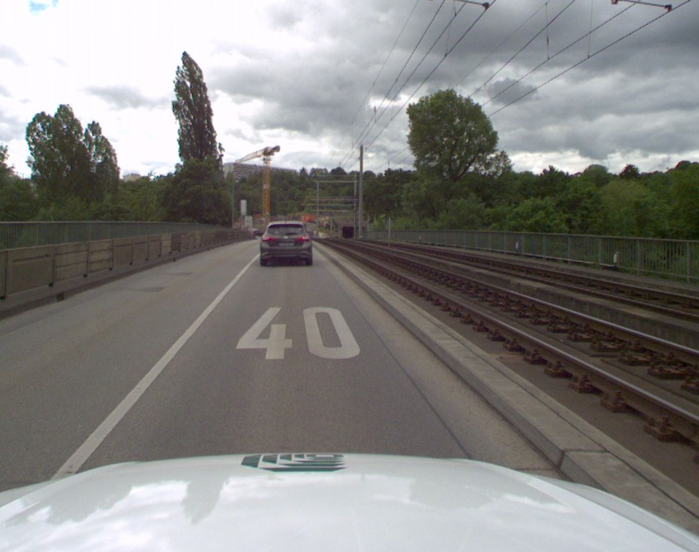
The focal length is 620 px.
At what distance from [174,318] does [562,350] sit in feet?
17.8

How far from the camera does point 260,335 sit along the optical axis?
804 centimetres

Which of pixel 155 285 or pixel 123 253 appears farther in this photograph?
pixel 123 253

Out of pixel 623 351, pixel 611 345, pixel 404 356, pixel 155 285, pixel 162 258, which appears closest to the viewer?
pixel 404 356

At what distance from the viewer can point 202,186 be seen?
7468 cm

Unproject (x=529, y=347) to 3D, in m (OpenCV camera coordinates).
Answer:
(1.99, 0.77, 7.48)

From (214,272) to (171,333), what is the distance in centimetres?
993

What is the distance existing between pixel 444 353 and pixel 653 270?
1237 centimetres

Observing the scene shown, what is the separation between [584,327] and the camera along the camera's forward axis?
9322mm

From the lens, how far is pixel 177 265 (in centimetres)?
2093

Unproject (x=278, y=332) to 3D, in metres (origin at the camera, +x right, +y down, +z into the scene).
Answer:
(-0.99, 0.73, 8.26)

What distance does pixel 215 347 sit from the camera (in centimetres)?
729

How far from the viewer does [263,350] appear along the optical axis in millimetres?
7127

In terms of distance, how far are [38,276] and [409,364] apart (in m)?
8.01

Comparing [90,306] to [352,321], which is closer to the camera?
[352,321]

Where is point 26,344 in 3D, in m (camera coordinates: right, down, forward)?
(-3.95, 0.82, 7.28)

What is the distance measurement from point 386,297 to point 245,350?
14.0 feet

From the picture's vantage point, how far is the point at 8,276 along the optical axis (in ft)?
32.6

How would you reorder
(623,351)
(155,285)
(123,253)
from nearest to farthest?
(623,351), (155,285), (123,253)

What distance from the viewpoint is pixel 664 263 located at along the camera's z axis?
1668cm

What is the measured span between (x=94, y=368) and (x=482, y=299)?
8.03 meters

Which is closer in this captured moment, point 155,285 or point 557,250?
point 155,285

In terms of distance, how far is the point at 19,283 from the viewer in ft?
34.2
